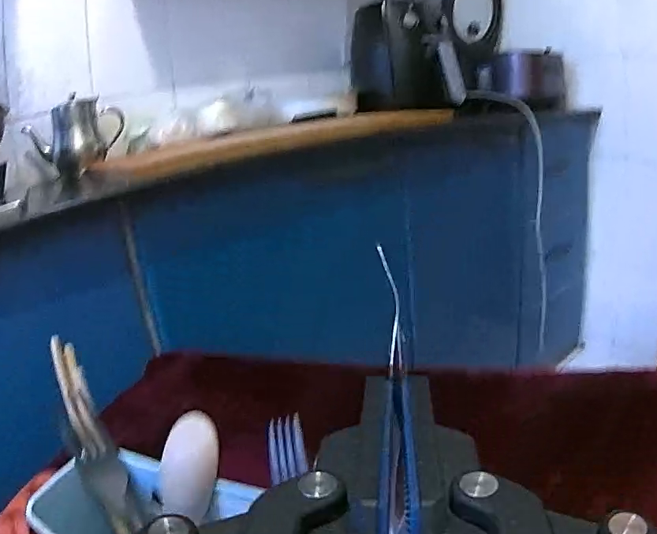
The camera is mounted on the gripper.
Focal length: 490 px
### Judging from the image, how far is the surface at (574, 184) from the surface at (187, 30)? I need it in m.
1.096 meters.

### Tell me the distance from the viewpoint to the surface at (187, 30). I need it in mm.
1022 millimeters.

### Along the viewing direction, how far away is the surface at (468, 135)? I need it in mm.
903 millimeters.

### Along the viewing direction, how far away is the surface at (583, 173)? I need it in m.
1.236 meters.

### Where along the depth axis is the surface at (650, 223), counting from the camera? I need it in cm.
114.8 centimeters.

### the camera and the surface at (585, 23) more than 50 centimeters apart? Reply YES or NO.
YES.

